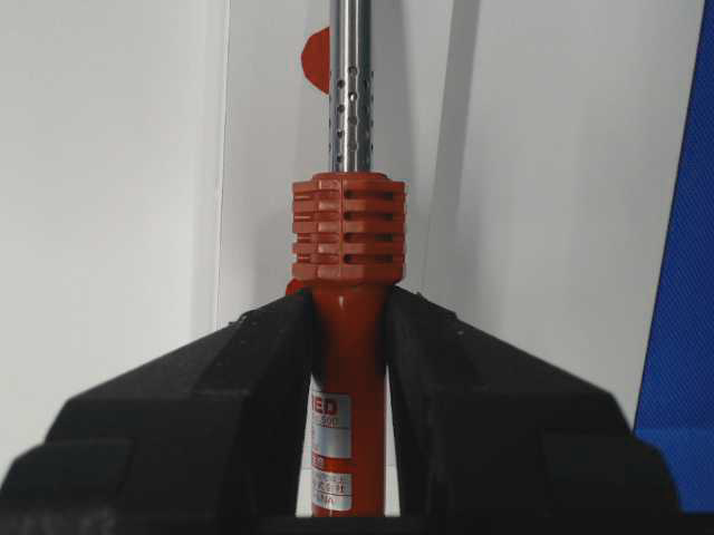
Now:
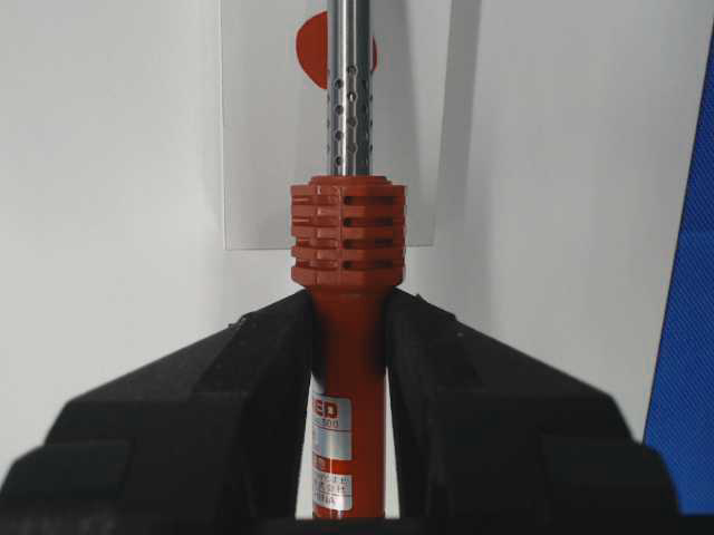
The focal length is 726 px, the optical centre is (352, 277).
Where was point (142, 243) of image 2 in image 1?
hidden
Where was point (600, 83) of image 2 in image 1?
[558, 311]
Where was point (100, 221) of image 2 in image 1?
hidden
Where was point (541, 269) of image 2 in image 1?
hidden
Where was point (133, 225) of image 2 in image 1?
hidden
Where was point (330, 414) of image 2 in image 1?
moved
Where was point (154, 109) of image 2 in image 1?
[153, 329]
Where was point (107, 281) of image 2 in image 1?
hidden
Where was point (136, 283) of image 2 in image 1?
hidden
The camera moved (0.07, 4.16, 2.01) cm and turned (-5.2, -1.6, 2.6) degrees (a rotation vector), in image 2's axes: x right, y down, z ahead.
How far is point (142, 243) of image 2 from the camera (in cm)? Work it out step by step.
Match in image 1: hidden, so can't triangulate
Estimated depth: about 19.8 cm
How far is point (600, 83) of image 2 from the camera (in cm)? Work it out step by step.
Match in image 1: (558, 311)
Lens distortion: small
With the camera's turn undone = (558, 311) rotated by (5.2, 1.6, -2.6) degrees = (580, 235)
Parallax in y = 235 - 83 = 152 px
Pixels from centre = 235 - 277 = -42 px
Depth = (focal length * move down - pixels from centre * move ahead) / parallax = (726 * 4.16 - (-42) * 2.01) / 152 = (3020.16 - (-84.42)) / 152 = 3104.58 / 152 = 20.4 cm
